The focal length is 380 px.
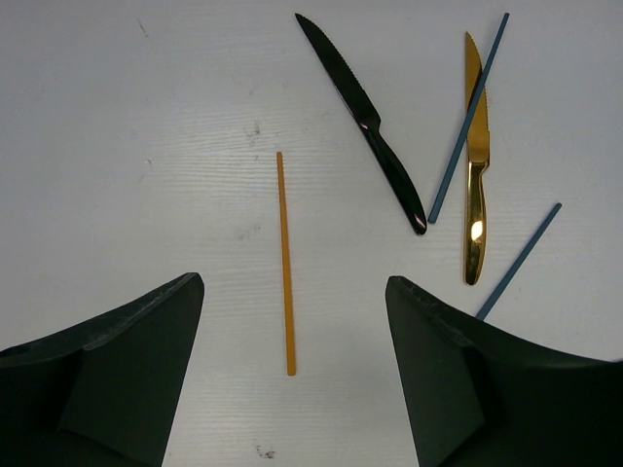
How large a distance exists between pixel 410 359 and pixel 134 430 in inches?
3.09

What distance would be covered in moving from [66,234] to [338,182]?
236 millimetres

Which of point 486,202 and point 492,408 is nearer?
point 492,408

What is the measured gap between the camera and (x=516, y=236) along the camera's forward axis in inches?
12.72

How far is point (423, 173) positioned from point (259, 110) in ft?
0.493

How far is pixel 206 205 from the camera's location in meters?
0.323

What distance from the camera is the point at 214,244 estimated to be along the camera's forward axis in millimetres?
323

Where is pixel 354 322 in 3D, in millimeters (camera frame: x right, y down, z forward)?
(40, 70, 322)

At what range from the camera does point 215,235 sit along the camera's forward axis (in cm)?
32.3

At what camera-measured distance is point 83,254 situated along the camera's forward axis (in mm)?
322

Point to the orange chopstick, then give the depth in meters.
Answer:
[284, 262], 0.322 meters

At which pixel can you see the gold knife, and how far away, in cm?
(474, 156), 32.2 cm

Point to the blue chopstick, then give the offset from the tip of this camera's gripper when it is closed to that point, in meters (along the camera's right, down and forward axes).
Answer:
(469, 117), offset (0.143, -0.121, 0.172)

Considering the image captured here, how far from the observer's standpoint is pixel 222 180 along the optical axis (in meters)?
0.323

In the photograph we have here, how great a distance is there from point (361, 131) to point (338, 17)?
0.102 meters

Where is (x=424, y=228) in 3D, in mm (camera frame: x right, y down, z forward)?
(98, -10, 319)

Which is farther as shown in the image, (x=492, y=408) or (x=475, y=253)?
(x=475, y=253)

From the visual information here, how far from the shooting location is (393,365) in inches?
12.64

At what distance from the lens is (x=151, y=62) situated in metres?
0.325

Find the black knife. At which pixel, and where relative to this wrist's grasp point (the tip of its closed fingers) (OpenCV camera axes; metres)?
[362,119], offset (0.052, -0.119, 0.171)
